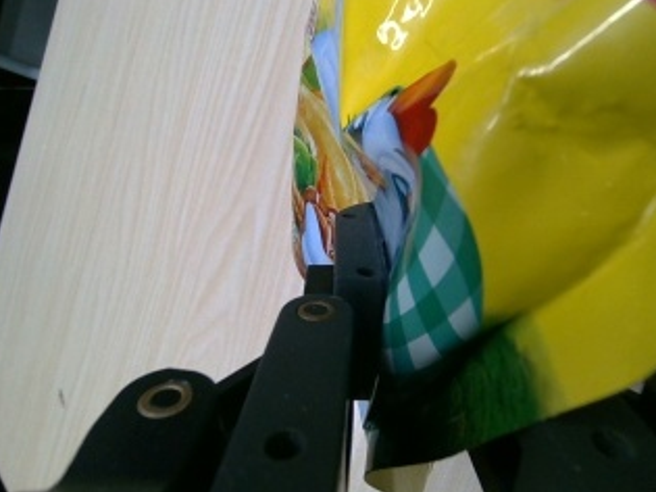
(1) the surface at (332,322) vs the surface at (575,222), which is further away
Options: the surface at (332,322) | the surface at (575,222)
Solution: the surface at (332,322)
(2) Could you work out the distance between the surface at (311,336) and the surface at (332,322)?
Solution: 0.2 inches.
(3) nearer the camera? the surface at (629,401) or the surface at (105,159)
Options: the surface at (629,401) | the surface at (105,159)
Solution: the surface at (629,401)
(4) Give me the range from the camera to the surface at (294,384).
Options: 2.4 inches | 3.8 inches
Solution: 2.4 inches
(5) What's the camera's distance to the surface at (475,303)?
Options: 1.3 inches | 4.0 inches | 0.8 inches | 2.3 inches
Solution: 2.3 inches
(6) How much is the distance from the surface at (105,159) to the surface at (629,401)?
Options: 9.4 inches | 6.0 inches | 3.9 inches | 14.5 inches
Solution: 14.5 inches
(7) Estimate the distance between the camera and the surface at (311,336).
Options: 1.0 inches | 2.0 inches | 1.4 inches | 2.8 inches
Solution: 2.8 inches
